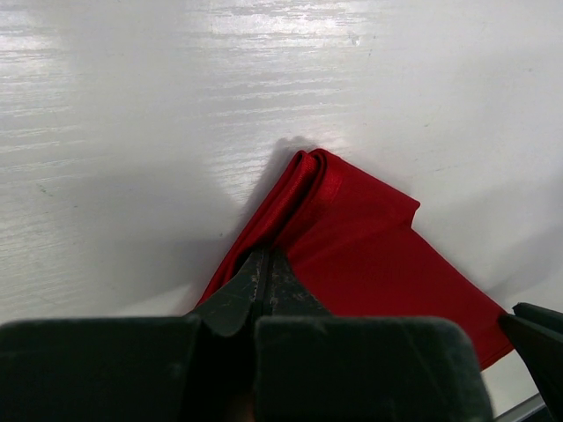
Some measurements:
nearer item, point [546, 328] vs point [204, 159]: Point [204, 159]
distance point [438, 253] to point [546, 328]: 3.6 in
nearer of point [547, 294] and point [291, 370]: Point [291, 370]
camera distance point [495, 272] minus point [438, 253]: 1.9 in
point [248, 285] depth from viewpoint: 3.9 in
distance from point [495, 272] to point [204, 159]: 8.9 in
